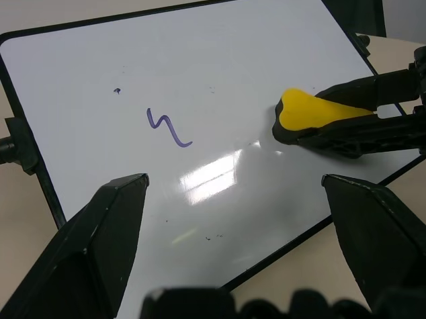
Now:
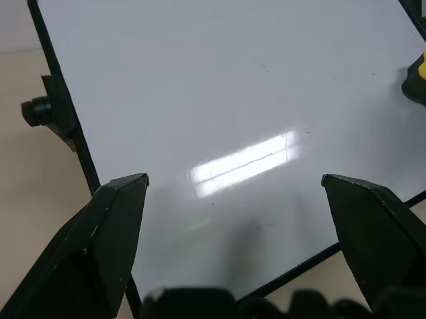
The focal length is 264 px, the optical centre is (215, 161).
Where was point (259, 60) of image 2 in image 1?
[206, 87]
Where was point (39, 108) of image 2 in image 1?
[4, 148]
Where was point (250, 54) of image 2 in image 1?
[198, 82]
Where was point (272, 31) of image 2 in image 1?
[219, 58]
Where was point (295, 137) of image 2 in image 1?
[241, 154]
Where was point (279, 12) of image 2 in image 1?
[226, 40]
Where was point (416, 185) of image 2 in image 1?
hidden
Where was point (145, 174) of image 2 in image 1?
on the gripper
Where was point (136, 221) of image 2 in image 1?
on the gripper
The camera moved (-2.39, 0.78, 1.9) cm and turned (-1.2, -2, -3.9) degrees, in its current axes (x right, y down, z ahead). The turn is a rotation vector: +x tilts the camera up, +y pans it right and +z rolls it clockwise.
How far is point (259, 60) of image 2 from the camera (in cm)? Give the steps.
In image 1: (206, 87)
Lens distortion: small
Corrected for the turn = (206, 87) rotated by (1.2, 2, 3.9) degrees = (220, 81)
Parallax in x = 220 − 259 = -39 px
Pixels from centre = 220 − 215 = 5 px
Depth = (focal length × move right − pixels from centre × move ahead) ÷ parallax = (264 × (-2.39) − 5 × 1.9) ÷ (-39) = (-630.96 − 9.5) ÷ (-39) = -640.46 ÷ (-39) = 16.4 cm
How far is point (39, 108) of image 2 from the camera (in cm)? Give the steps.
In image 1: (4, 148)
Lens distortion: too large to triangulate
Depth ≈ 12.3 cm
